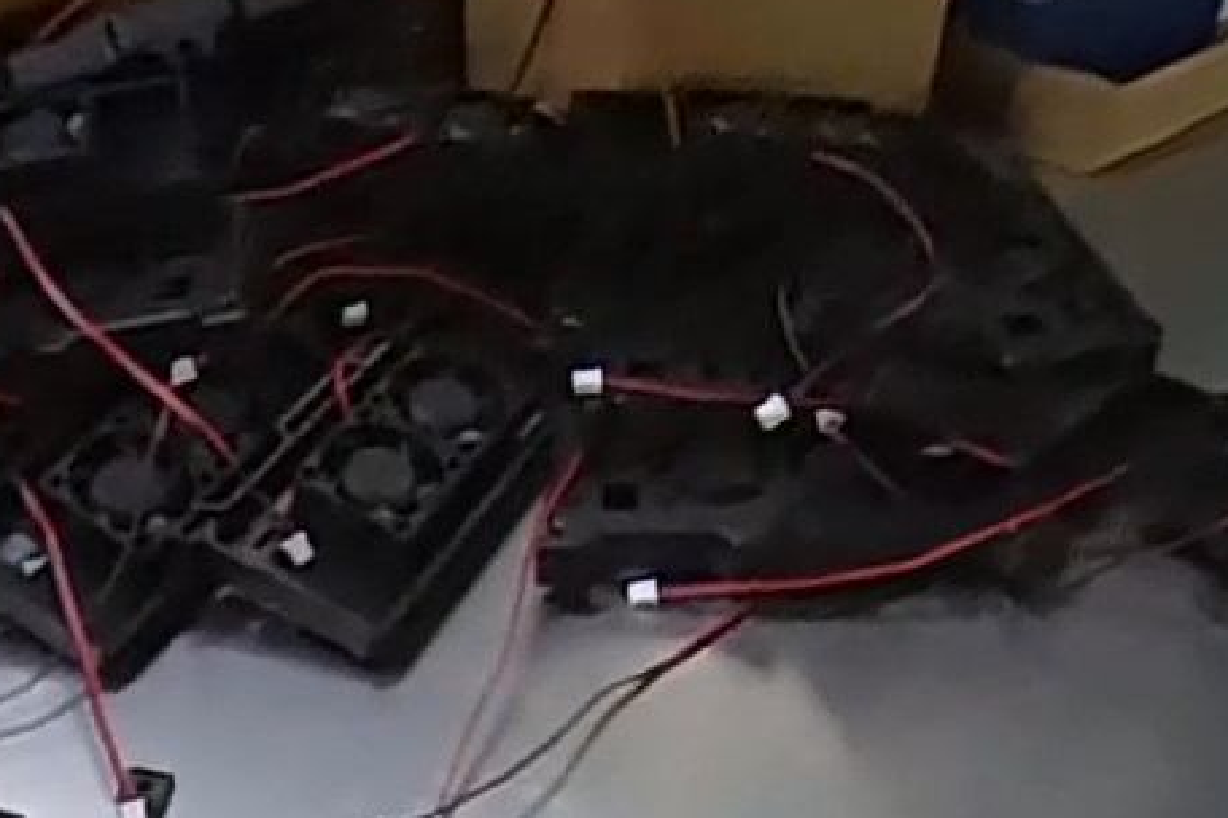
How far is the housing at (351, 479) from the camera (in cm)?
53.9
